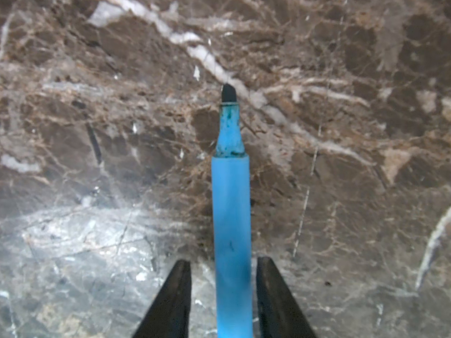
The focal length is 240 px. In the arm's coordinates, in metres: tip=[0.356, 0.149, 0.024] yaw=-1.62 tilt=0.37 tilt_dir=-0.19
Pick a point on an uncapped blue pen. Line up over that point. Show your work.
Uncapped blue pen: pixel (230, 200)
Where the gripper would land: (224, 272)
Gap right in the image ≈ 0.002 m
Gap up in the image ≈ 0.028 m
Image right, in the arm's axes = (cos(yaw), sin(yaw)) = (cos(-1.62), sin(-1.62)) = (-0.049, -0.999)
Image up, in the arm's axes = (-sin(yaw), cos(yaw)) = (0.999, -0.049)
Move = gap right × image right + gap up × image up = 0.002 × (-0.049, -0.999) + 0.028 × (0.999, -0.049) = (0.028, -0.003) m
Goal = tip + move = (0.356, 0.149) + (0.028, -0.003) = (0.384, 0.146) m
Length of the move = √(0.028² + (-0.003)²) = 0.028 m
Lined up before the move (within 0.02 m)? 0.028 ≥ 0.02, so no
